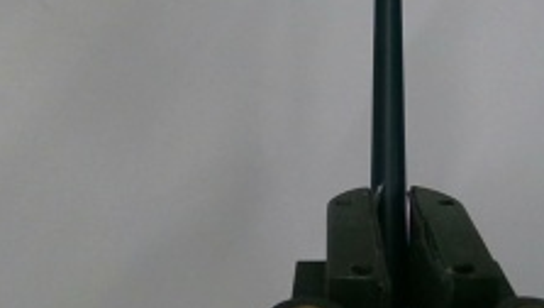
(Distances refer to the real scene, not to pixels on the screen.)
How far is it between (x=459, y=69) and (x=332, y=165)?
5.0 cm

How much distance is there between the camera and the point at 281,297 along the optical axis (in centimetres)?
14.6

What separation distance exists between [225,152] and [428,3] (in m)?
0.080

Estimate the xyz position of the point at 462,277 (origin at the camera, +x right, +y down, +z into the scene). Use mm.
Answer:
(26, 17, 70)

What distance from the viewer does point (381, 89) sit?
0.300 feet

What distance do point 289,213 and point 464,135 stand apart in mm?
58

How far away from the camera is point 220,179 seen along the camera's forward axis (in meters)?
0.159

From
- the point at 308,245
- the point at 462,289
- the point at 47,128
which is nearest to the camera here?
the point at 462,289

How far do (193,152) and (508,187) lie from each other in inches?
3.69

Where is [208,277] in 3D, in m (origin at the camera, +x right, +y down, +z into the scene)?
(-0.018, 0.035, 0.151)

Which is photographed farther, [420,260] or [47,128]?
[47,128]

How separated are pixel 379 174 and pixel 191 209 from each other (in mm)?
81

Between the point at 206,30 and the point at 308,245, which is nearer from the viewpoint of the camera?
the point at 308,245

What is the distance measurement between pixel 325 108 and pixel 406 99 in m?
0.025

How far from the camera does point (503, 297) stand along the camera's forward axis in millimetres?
70

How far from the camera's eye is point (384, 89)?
0.091 m

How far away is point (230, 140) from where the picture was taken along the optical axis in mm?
162

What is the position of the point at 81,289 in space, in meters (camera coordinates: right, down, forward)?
(-0.053, 0.038, 0.154)

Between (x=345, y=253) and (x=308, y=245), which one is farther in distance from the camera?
(x=308, y=245)

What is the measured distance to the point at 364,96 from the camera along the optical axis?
0.532 ft

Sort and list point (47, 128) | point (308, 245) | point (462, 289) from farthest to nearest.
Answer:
1. point (47, 128)
2. point (308, 245)
3. point (462, 289)

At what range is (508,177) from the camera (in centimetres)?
14.9

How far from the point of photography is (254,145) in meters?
0.161
